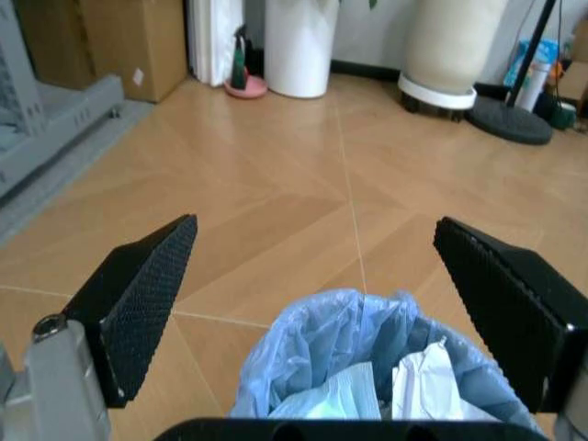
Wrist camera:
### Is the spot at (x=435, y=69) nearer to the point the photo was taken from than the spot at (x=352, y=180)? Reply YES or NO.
NO

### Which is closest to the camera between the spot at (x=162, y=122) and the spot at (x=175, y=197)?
The spot at (x=175, y=197)

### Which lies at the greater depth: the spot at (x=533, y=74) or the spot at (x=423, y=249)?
The spot at (x=533, y=74)

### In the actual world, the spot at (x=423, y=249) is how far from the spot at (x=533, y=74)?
57.9 in

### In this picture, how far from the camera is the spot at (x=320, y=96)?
60.6 in

